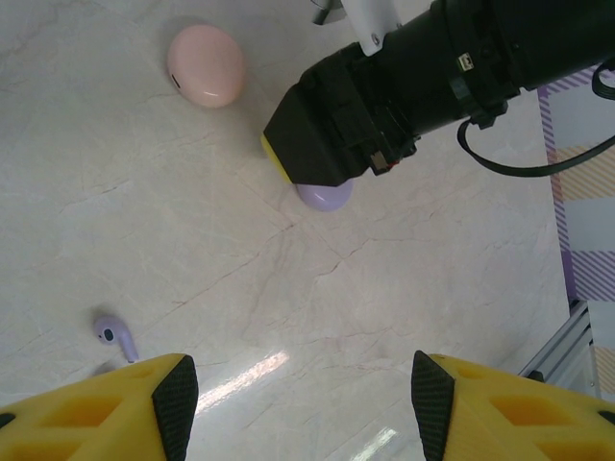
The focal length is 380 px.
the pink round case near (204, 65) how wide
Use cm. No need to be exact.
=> Maybe 5 centimeters.
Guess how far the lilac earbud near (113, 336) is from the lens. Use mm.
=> The camera is 199 millimeters from the lilac earbud near (113, 336).
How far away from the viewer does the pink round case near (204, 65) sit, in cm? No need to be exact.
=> It's roughly 23 centimeters from the lens.
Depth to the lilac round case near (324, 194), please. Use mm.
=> Maybe 279 millimeters.
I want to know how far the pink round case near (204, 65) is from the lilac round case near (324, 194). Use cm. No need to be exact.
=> approx 12 centimeters
